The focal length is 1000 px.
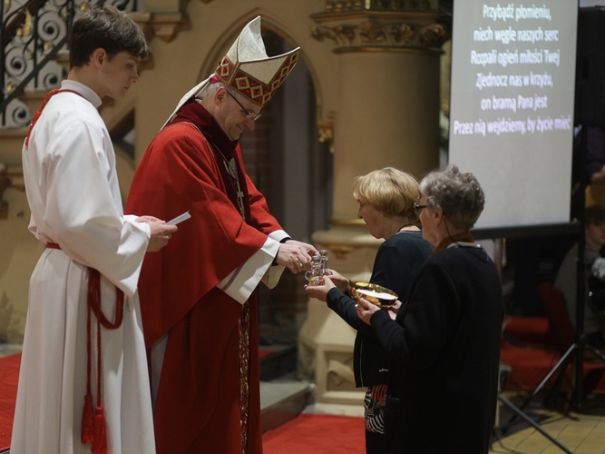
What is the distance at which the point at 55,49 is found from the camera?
6238mm

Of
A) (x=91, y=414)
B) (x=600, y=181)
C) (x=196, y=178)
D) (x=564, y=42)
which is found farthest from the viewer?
(x=600, y=181)

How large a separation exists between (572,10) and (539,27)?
0.32 m

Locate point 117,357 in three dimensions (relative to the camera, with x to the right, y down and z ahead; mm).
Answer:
(-529, 372, 2839)

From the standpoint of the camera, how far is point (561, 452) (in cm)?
533

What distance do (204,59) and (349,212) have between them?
137cm

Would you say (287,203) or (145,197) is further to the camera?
(287,203)

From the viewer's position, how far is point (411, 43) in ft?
19.4

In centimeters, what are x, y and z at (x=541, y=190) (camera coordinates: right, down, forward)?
(137, -21, 571)

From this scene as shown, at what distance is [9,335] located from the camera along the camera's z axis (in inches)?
253

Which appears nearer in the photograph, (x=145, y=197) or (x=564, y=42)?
(x=145, y=197)

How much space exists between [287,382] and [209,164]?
3043 mm

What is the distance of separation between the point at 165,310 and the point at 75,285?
54 centimetres

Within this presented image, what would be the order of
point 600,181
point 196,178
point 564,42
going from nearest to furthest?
point 196,178, point 564,42, point 600,181

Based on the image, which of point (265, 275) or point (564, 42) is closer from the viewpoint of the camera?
point (265, 275)

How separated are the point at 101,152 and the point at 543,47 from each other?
11.4ft

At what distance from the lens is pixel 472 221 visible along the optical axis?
2827mm

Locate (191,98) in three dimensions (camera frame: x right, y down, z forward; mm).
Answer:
(-391, -453, 3511)

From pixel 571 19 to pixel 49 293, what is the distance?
3.93 m

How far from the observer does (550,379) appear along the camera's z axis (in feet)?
19.8

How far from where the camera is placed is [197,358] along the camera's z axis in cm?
330

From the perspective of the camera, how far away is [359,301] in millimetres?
2961

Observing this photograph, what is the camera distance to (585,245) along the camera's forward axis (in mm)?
6219
